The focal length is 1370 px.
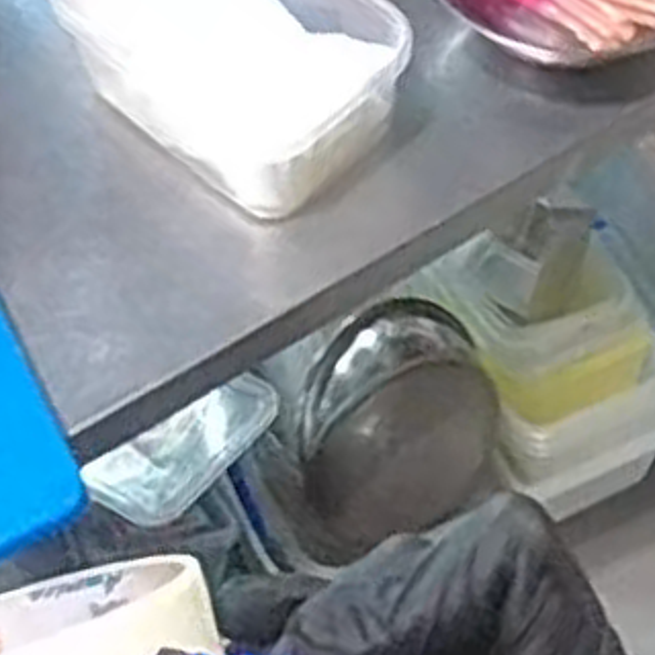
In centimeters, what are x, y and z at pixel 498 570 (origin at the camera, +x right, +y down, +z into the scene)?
(3.0, 4.3, 24.6)

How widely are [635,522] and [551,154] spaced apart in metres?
0.826

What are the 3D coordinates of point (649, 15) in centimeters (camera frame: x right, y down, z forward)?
(20.9, -20.2, 86.8)

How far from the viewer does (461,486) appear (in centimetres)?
116.3

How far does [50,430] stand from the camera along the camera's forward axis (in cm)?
75.1

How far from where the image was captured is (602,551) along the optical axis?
1551 millimetres

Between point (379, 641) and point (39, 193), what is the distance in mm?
637

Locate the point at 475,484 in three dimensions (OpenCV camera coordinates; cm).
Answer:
(12.8, 13.4, 119.0)

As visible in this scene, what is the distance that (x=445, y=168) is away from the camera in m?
0.852

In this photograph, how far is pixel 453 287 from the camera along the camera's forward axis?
1.240 metres

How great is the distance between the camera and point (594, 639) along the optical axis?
9.68 inches

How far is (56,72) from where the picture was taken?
35.19 inches

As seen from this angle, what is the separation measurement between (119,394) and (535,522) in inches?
21.33

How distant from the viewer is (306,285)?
0.816 meters

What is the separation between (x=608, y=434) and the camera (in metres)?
1.225
